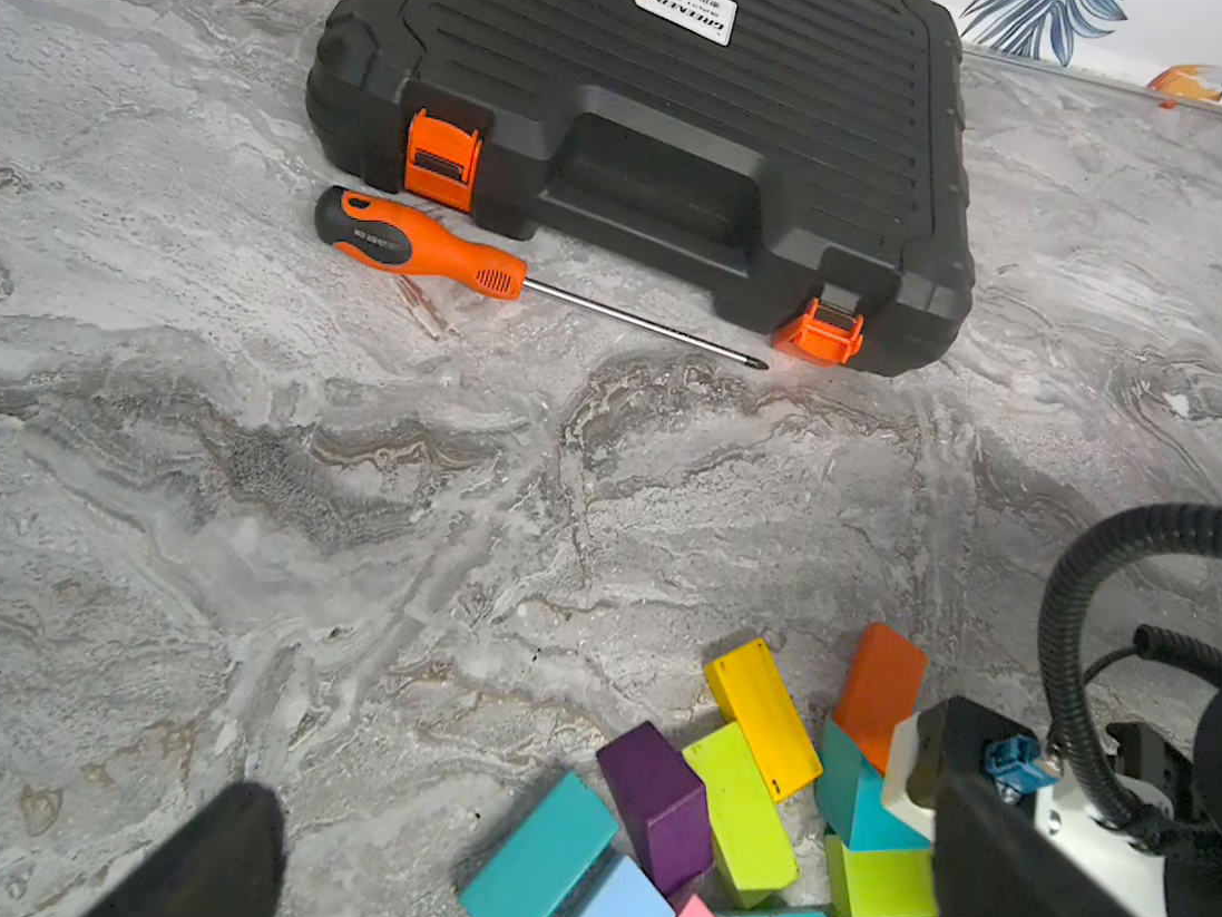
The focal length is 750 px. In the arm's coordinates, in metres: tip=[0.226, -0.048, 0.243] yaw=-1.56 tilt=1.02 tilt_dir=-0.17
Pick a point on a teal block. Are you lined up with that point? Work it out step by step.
Teal block: pixel (519, 891)
Spot straight below the gripper: (444, 853)
Offset right in the picture ~ 0.028 m
Offset up in the picture ~ -0.012 m
Picture right, in the arm's axes = (cos(yaw), sin(yaw)) = (cos(-1.56), sin(-1.56)) = (0.011, -1.000)
Picture up, in the arm's axes = (-sin(yaw), cos(yaw)) = (1.000, 0.011)
Move = offset right * picture right + offset up * picture up = 0.028 * (0.011, -1.000) + (-0.012) * (1.000, 0.011) = (-0.012, -0.028) m
Goal = tip + move = (0.226, -0.048) + (-0.012, -0.028) = (0.214, -0.076) m
Length of the move = sqrt((-0.012)**2 + (-0.028)**2) = 0.030 m
Lined up (within 0.02 m)? 0.030 >= 0.02, so no
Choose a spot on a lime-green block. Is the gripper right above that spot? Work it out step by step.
Lime-green block: pixel (756, 864)
Spot straight below the gripper: (444, 853)
Offset right in the picture ~ 0.128 m
Offset up in the picture ~ -0.004 m
Picture right, in the arm's axes = (cos(yaw), sin(yaw)) = (cos(-1.56), sin(-1.56)) = (0.011, -1.000)
Picture up, in the arm's axes = (-sin(yaw), cos(yaw)) = (1.000, 0.011)
Move = offset right * picture right + offset up * picture up = 0.128 * (0.011, -1.000) + (-0.004) * (1.000, 0.011) = (-0.003, -0.128) m
Goal = tip + move = (0.226, -0.048) + (-0.003, -0.128) = (0.223, -0.176) m
Length of the move = sqrt((-0.003)**2 + (-0.128)**2) = 0.128 m
Lined up (within 0.02 m)? 0.128 >= 0.02, so no
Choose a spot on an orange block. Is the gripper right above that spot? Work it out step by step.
Orange block: pixel (883, 682)
Spot straight below the gripper: (444, 853)
Offset right in the picture ~ 0.199 m
Offset up in the picture ~ 0.066 m
Picture right, in the arm's axes = (cos(yaw), sin(yaw)) = (cos(-1.56), sin(-1.56)) = (0.011, -1.000)
Picture up, in the arm's axes = (-sin(yaw), cos(yaw)) = (1.000, 0.011)
Move = offset right * picture right + offset up * picture up = 0.199 * (0.011, -1.000) + 0.066 * (1.000, 0.011) = (0.068, -0.198) m
Goal = tip + move = (0.226, -0.048) + (0.068, -0.198) = (0.294, -0.246) m
Length of the move = sqrt(0.068**2 + (-0.198)**2) = 0.209 m
Lined up (within 0.02 m)? 0.209 >= 0.02, so no
